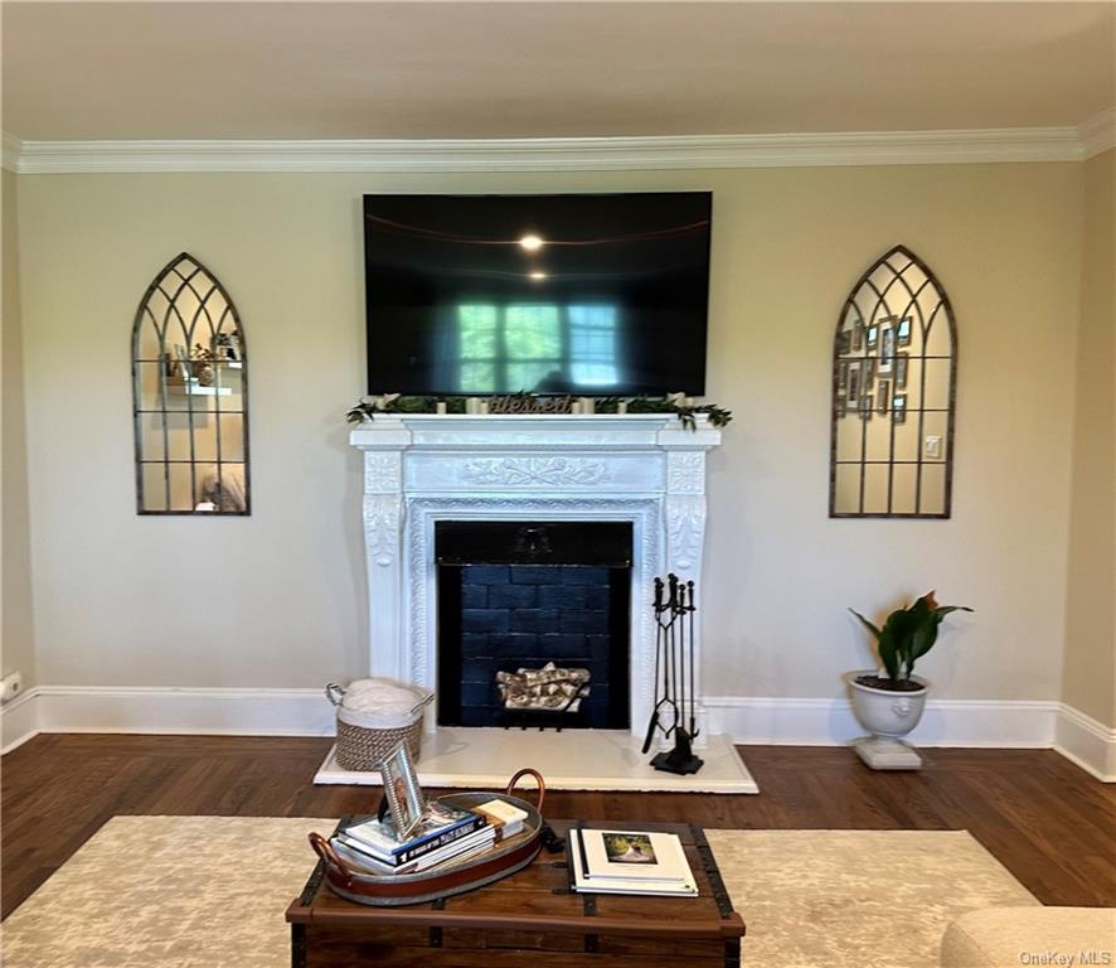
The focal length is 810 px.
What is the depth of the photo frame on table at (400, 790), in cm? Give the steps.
Opposite edges: (391, 749), (413, 834)
True size ≈ 20.5 cm
Size in pixels = √((413 - 391)² + (834 - 749)²) = 88 px
Depth = focal length × true size / size in pixels = 810 × 20.5 / 88 = 188.7 cm
